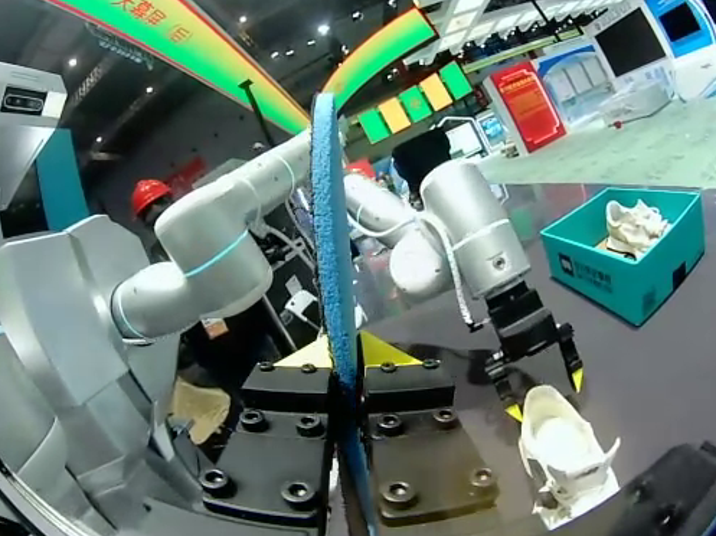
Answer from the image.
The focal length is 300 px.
Measured in 3D, the distance from point (x=493, y=140) to point (x=215, y=68) is 23.2 ft.
Comparing point (x=493, y=140) and point (x=215, y=68), the more distant object is point (x=493, y=140).
The image puts point (x=562, y=67) at a depth of 17.0 ft.
The estimated depth of point (x=270, y=239) from the camera is 8.2 ft.
